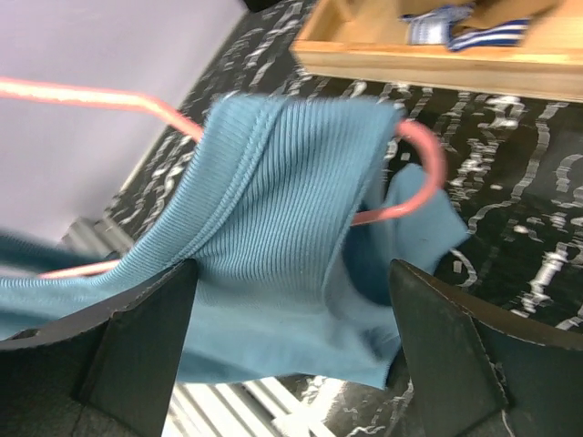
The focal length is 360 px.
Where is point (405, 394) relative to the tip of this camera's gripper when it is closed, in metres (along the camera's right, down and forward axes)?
(0.102, 0.137, 0.171)

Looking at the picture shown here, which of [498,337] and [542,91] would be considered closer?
[498,337]

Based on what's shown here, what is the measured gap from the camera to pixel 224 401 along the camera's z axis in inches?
15.91

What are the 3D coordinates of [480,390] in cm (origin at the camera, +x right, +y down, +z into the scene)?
(4.0, 3.7, 7.7)

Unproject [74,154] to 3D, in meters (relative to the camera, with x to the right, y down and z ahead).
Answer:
(-0.412, -0.127, 0.659)

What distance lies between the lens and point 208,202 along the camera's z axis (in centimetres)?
12.5

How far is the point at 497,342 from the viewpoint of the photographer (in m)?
0.07

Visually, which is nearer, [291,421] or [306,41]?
[291,421]

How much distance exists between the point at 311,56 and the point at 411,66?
147mm

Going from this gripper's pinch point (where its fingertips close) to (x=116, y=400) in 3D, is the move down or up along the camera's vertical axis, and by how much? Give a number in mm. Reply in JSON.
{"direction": "down", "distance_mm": 23}

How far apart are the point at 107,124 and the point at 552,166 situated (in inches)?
27.82

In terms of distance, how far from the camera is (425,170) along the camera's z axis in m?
0.39

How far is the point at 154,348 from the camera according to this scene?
0.350 ft

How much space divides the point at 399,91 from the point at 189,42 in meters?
0.49

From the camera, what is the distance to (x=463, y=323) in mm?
85

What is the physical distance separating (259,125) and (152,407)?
3.63 inches

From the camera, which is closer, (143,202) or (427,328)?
(427,328)

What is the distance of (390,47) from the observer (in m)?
0.42

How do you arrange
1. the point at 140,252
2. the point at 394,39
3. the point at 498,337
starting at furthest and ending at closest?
1. the point at 394,39
2. the point at 140,252
3. the point at 498,337

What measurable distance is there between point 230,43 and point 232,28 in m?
0.04

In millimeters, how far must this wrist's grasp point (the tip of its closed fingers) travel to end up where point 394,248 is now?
230

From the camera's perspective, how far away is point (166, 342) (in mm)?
116

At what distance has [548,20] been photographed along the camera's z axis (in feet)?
1.25

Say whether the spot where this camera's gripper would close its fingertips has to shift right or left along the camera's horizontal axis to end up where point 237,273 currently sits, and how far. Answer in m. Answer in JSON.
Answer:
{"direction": "left", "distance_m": 0.021}

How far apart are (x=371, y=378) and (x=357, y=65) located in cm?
37.5

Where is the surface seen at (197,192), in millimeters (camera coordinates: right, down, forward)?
(-34, -10, 122)

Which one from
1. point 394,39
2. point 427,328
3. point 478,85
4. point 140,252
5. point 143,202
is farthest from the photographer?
point 143,202
